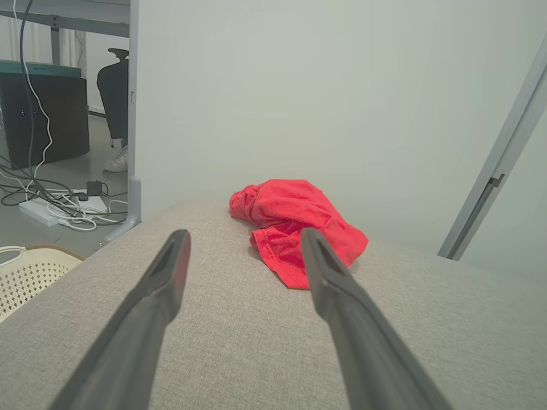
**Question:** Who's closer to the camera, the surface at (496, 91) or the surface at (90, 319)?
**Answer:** surface at (90, 319)

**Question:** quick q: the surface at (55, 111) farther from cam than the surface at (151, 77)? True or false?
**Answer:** True

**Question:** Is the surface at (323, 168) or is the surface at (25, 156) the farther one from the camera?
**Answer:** surface at (25, 156)

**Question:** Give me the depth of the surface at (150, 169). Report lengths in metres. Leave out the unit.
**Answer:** 0.907

